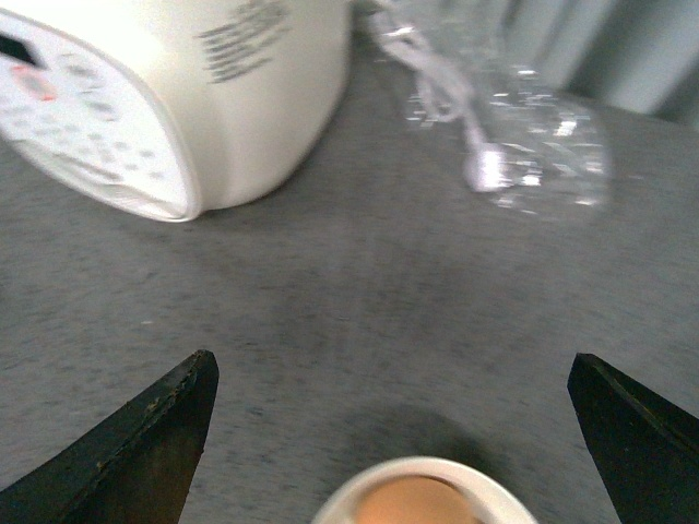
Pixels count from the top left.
what's the real distance the spot at x=605, y=471 to the spot at x=42, y=69
(in centimeters)
Looks like 25.4 cm.

Of the spot at x=322, y=179 and the spot at x=35, y=122, which one is farther from the camera?
The spot at x=322, y=179, by depth.

camera to the spot at x=276, y=116 distance pls
(in centimeters)
24.5 cm, roughly.

Determine whether the spot at x=42, y=69 is positioned farther from the camera than the spot at x=126, y=179.
No.

Find the real distance, not the image one, between the spot at x=126, y=179 and the spot at x=214, y=378. (in centimeters)
Straight line: 19.4 cm.

What is the true 3D distance from the spot at x=276, y=116 to the spot at x=322, y=179 in centimeters?
Straight line: 9.5 cm.

